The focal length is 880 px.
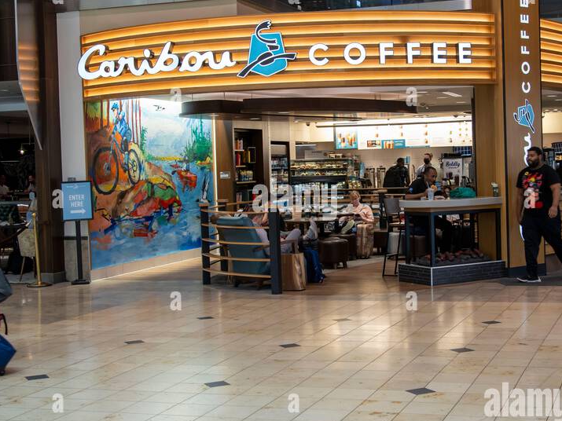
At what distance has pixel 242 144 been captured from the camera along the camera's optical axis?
17121 mm

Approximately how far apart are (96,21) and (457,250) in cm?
564

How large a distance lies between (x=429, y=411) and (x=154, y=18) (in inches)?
311

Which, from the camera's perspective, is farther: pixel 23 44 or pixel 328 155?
pixel 328 155

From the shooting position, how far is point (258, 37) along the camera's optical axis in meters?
10.6

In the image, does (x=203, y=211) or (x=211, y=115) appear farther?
(x=211, y=115)

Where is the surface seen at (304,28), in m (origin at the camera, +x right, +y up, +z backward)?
(0.28, 2.15, -10.52)

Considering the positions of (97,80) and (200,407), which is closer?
(200,407)

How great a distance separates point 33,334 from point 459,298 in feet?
14.1

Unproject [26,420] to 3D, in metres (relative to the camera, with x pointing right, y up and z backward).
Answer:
(-1.52, -1.25, -5.25)

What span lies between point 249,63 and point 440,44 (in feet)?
7.47

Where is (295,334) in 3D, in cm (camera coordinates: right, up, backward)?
(12, -108, -768)

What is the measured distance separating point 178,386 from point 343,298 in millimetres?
4022

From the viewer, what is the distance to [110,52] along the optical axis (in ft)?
37.8

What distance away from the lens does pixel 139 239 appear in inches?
515

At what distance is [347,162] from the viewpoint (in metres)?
19.1

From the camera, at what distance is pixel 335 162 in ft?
62.5

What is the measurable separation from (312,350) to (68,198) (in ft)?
18.2

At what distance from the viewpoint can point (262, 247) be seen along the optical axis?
34.7ft

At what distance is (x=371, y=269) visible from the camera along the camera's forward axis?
40.2ft

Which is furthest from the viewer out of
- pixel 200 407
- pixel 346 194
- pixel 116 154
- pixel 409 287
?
pixel 346 194

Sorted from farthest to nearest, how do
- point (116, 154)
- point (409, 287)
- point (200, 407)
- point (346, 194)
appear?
point (346, 194)
point (116, 154)
point (409, 287)
point (200, 407)

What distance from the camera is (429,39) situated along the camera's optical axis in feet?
34.4
